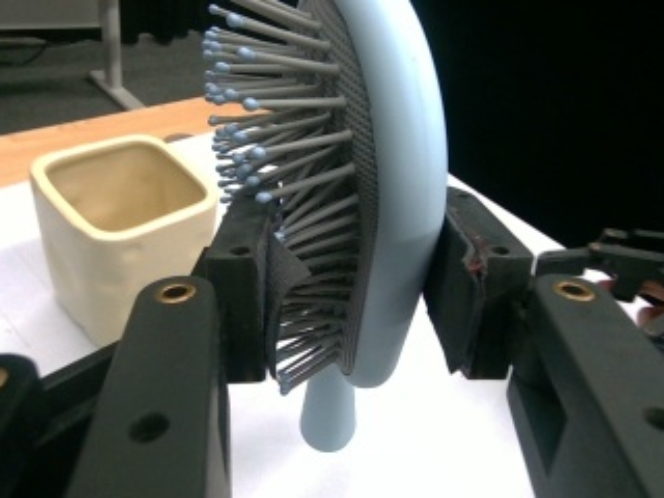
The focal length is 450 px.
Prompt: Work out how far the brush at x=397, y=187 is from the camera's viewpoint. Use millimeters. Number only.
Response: 91

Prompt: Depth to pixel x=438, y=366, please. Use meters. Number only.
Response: 0.361

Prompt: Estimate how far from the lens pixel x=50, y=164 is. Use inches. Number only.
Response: 9.7

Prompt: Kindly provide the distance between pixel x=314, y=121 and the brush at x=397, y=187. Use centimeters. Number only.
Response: 2.5

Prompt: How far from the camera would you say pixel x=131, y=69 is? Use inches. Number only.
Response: 74.3

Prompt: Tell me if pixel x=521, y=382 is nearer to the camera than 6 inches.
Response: yes

